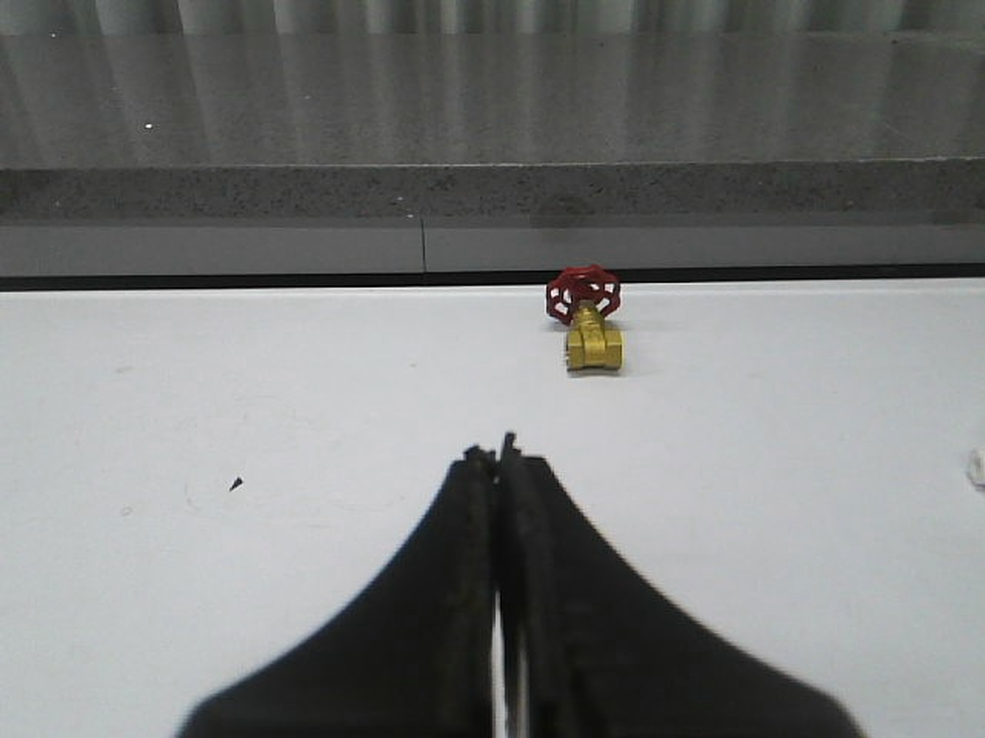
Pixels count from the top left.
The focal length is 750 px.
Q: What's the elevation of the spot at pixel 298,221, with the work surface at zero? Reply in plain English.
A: It's 5.2 centimetres up.
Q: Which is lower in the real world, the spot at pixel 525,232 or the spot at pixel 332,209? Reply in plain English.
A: The spot at pixel 525,232 is lower.
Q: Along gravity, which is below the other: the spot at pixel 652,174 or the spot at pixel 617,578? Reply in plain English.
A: The spot at pixel 652,174 is lower.
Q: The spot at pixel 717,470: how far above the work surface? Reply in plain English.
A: It's 0.0 centimetres up.
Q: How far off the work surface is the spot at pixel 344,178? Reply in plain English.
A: It's 8.5 centimetres up.
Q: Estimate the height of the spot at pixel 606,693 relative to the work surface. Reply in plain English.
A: It's 20.3 centimetres up.
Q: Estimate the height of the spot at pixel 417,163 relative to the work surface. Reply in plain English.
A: It's 9.4 centimetres up.
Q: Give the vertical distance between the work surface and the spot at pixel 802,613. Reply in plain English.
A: It's 0.0 centimetres up.
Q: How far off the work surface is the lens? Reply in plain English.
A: It's 25.8 centimetres up.
